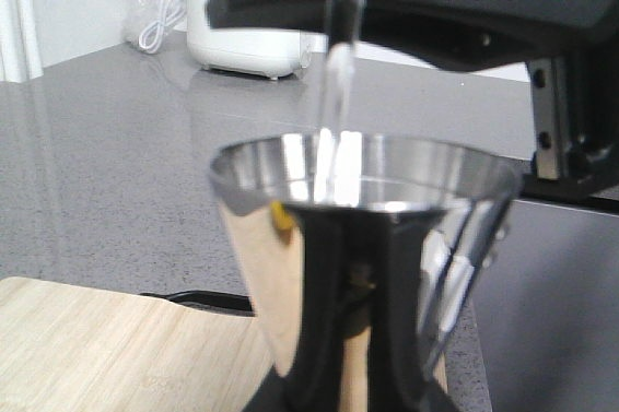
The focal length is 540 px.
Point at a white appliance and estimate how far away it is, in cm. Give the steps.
Pixel: (273, 54)
Opposite edges: (187, 27), (305, 67)
Size in the image = sqrt((305 - 187)^2 + (67 - 27)^2) = 125 px
True size: about 20.9 cm
Distance = focal length * true size / size in the image = 540 * 20.9 / 125 = 90.3 cm
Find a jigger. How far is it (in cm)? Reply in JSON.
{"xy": [361, 257], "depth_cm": 6.4}
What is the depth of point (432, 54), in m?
0.129
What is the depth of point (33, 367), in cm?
27.8
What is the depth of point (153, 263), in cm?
40.7
